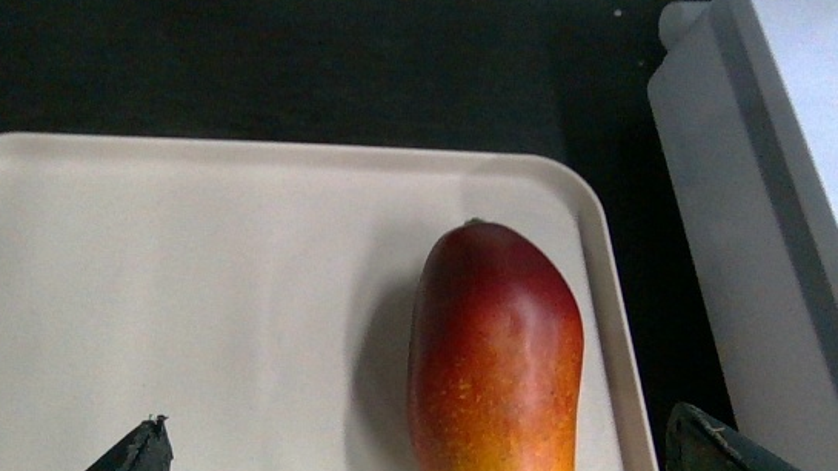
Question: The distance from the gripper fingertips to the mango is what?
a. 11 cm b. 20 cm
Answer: a

